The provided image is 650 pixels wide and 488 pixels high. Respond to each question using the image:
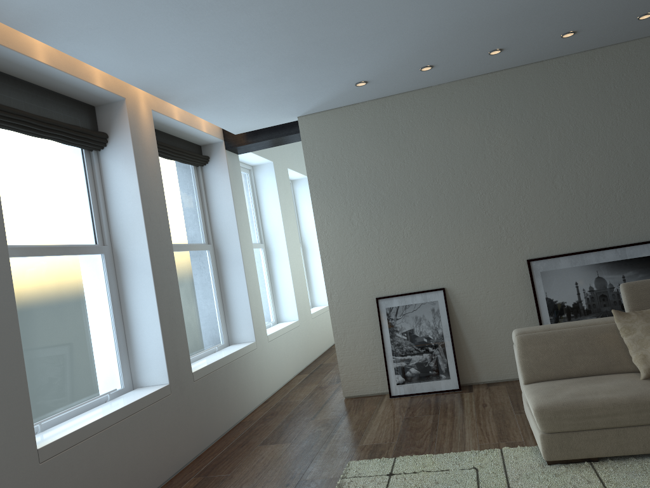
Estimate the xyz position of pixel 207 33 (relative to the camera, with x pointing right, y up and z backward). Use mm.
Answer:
(-755, 1350, -3611)

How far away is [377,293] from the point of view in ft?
19.0

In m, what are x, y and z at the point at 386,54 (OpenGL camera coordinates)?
(0.49, 1.52, -4.53)

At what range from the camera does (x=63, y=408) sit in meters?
3.78

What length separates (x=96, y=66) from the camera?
3.84m

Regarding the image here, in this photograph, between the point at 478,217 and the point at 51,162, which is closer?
the point at 51,162

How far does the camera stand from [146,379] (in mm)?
4526

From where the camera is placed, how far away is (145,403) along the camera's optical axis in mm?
4118

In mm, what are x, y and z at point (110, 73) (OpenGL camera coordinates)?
(-1524, 1209, -3992)

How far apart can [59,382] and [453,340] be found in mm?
3564

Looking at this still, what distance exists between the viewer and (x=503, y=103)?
18.0 feet

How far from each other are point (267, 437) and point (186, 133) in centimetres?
316

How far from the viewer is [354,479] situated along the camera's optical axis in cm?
363

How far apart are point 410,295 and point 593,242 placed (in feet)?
5.89

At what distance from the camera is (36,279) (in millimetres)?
3735

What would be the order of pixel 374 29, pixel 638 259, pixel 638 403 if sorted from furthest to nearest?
pixel 638 259
pixel 374 29
pixel 638 403

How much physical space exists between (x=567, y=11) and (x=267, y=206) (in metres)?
4.93

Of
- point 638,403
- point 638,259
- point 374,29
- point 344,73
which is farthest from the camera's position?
point 638,259

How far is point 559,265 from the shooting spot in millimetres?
5344

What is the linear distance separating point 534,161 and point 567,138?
1.21ft

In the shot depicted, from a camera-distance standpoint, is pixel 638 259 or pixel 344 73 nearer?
pixel 344 73

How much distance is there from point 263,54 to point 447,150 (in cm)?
229

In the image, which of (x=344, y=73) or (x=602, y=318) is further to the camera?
(x=344, y=73)
